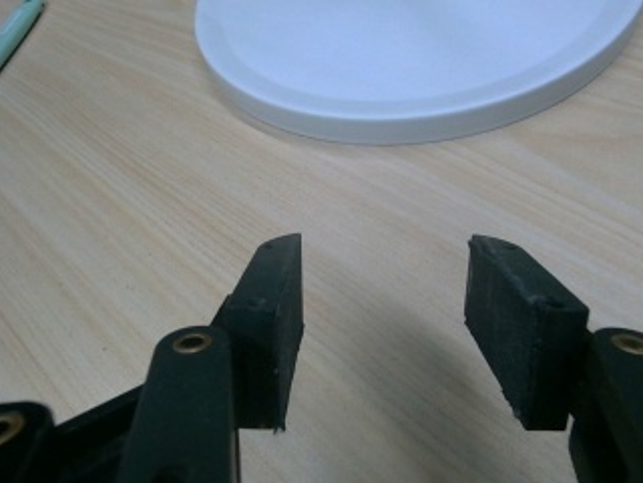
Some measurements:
The spot at pixel x=406, y=29 and the spot at pixel x=543, y=206: which is further from the camera?
A. the spot at pixel x=406, y=29 B. the spot at pixel x=543, y=206
A. the spot at pixel x=406, y=29
Can you tell how far the spot at pixel x=99, y=208 is from the camera?
A. 0.104 meters B. 0.178 meters C. 0.306 meters
B. 0.178 meters
hey which is further back, the spot at pixel x=603, y=232 or the spot at pixel x=408, y=119
A. the spot at pixel x=603, y=232 B. the spot at pixel x=408, y=119
B. the spot at pixel x=408, y=119
Could you work out the distance between the spot at pixel x=543, y=206 and the spot at pixel x=408, y=119?
A. 0.055 meters B. 0.028 meters
A. 0.055 meters
Is it the case that the spot at pixel x=499, y=284 is closer to the camera than the spot at pixel x=549, y=166?
A. No B. Yes
B. Yes
